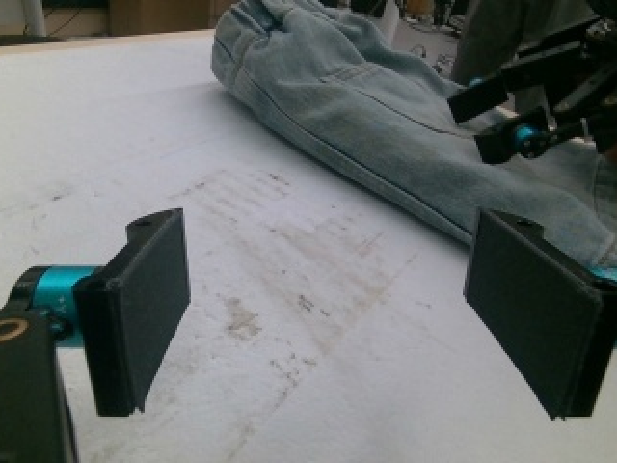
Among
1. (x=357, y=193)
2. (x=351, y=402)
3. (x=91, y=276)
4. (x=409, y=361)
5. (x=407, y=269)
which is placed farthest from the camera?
(x=357, y=193)

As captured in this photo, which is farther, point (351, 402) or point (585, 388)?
point (351, 402)

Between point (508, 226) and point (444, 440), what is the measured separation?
96mm

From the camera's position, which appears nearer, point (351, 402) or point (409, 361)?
point (351, 402)

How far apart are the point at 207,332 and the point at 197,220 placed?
0.073 metres

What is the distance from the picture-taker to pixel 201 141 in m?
0.285

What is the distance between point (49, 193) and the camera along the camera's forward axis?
210 millimetres

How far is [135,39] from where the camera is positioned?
1.434 feet

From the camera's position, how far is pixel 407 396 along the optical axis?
0.163 meters

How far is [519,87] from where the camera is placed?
0.990ft

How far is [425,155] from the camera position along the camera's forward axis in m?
0.254

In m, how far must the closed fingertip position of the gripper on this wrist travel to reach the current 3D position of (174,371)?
0.078

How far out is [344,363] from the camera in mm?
168

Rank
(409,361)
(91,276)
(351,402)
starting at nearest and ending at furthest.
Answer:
(91,276)
(351,402)
(409,361)

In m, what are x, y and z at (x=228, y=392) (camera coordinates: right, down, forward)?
(-0.029, 0.057, 0.148)

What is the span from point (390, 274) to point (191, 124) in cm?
18.4

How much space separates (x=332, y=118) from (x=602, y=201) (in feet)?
0.654

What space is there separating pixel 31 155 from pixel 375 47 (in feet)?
0.908

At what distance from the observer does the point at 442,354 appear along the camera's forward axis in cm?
18.4

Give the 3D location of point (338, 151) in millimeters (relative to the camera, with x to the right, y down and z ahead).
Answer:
(19, -52, 273)

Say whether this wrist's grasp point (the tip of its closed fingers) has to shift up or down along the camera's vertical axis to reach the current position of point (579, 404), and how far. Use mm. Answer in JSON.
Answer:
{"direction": "down", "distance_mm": 23}

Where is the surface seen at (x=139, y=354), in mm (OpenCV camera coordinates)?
(-31, 22, 75)

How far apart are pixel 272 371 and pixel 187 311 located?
0.044 m

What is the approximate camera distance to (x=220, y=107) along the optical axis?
1.108ft

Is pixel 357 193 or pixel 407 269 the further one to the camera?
pixel 357 193

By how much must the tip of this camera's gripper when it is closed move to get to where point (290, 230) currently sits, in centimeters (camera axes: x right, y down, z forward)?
(-1.5, -0.8, 11.5)

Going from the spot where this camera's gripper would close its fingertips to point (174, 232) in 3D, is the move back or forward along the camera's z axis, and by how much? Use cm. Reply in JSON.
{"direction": "back", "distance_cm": 1.9}
